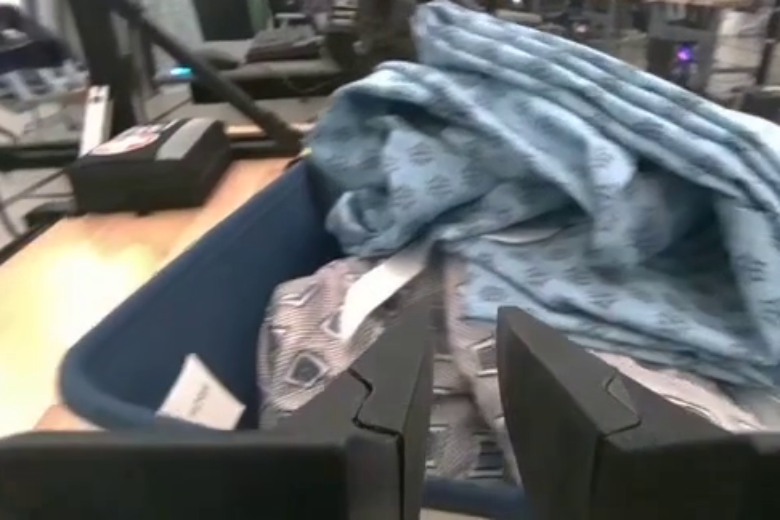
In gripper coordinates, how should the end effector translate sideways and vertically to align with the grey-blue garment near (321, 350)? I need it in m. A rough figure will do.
Move 0.05m left and 0.07m down.
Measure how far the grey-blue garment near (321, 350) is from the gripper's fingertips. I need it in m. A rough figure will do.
Something like 0.13m.
